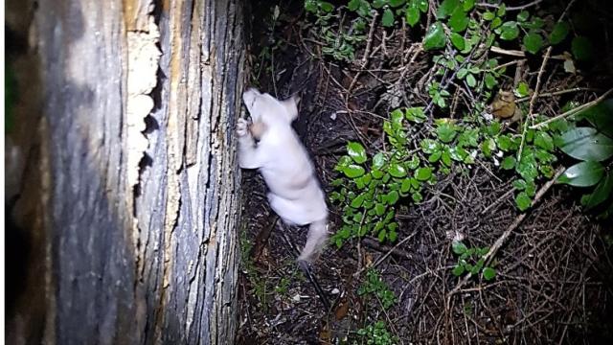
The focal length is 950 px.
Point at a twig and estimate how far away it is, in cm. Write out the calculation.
Location: (509, 231)
Edges: (447, 304), (563, 168)
Span in pixels = √((563 − 447)² + (304 − 168)²) = 179 px
Real span ≈ 33.0 cm
Distance from the camera = focal length × real span / span in pixels = 950 × 33.0 / 179 = 175.1 cm
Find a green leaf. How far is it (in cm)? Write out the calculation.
Location: (582, 174)
Edges: (557, 179), (603, 170)
Span in pixels = √((603 − 557)² + (179 − 170)²) = 47 px
Real span ≈ 7.5 cm
Distance from the camera = focal length × real span / span in pixels = 950 × 7.5 / 47 = 151.6 cm
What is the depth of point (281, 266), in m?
2.073
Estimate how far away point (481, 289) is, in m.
1.828
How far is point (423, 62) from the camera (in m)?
1.772
